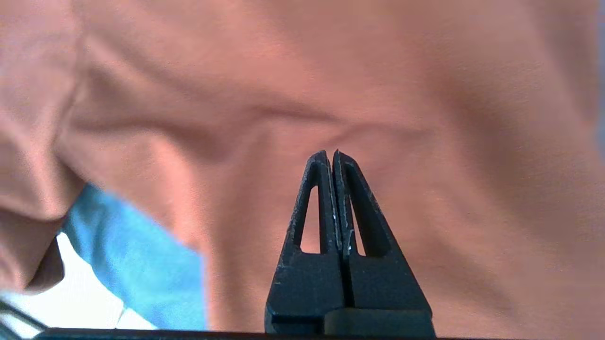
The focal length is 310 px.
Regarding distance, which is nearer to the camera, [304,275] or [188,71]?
[304,275]

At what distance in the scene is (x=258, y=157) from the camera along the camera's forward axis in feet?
0.483

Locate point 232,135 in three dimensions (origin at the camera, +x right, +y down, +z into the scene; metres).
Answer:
(-0.034, -0.017, 0.147)

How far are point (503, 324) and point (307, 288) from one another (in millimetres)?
109

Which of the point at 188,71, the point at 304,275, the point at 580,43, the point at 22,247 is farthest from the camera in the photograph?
the point at 22,247

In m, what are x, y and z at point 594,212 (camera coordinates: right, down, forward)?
(0.115, 0.017, 0.117)

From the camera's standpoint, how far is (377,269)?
3.12 inches

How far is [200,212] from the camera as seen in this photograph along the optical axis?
15.5 centimetres

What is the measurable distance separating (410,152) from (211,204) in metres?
0.099

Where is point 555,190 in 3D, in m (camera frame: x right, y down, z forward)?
(0.102, 0.008, 0.120)

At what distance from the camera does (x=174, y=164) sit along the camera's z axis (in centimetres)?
15.3

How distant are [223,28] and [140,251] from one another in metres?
0.175

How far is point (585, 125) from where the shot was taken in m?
0.117

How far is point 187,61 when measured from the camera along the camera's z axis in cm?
14.3

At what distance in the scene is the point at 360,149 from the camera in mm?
134

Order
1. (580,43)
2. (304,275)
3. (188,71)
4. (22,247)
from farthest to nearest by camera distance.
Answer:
1. (22,247)
2. (188,71)
3. (580,43)
4. (304,275)

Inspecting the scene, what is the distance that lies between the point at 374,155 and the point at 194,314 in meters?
0.187

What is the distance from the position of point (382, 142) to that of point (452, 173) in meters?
0.032

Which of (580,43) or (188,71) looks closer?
(580,43)

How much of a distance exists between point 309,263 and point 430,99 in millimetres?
88

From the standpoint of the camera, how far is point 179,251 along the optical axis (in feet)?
0.693

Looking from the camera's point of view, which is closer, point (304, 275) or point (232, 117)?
point (304, 275)

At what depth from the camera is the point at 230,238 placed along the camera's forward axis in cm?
15.8
